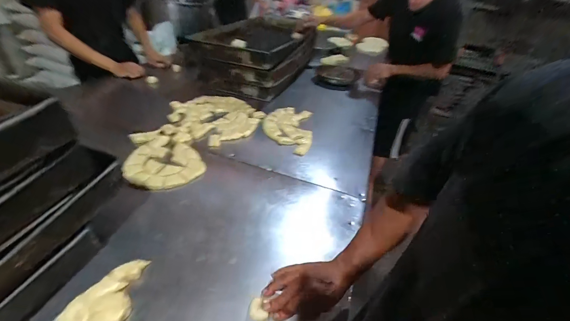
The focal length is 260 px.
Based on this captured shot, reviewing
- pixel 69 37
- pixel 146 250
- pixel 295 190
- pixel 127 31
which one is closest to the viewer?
pixel 146 250

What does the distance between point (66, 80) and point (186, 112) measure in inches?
71.11

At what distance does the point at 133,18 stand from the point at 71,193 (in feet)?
3.883

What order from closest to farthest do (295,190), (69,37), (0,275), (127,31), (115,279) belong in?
(0,275) < (115,279) < (295,190) < (69,37) < (127,31)

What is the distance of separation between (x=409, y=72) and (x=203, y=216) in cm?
112.7

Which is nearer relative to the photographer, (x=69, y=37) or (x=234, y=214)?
(x=234, y=214)

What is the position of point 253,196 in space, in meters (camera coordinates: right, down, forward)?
(-0.079, 0.090, 0.646)

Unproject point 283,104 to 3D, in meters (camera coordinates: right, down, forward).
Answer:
(-0.008, -0.244, 1.127)

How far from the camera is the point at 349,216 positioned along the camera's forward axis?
0.613 metres

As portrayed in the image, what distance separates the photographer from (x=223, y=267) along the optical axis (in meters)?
0.498

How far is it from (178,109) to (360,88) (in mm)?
841

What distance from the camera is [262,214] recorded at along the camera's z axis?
0.604m

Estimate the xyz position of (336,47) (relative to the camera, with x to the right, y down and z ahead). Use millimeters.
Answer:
(395, -870, 1982)

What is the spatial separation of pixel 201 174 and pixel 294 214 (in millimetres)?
269

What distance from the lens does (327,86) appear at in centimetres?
126.6

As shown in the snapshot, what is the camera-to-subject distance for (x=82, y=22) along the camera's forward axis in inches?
47.98

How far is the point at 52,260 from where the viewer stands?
395 millimetres

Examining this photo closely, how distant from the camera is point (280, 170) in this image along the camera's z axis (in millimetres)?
736

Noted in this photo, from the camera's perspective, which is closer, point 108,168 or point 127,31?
point 108,168

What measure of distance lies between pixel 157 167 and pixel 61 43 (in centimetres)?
82.2

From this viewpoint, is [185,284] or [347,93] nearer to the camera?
[185,284]

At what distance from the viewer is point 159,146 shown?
733 millimetres

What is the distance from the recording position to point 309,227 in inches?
23.23
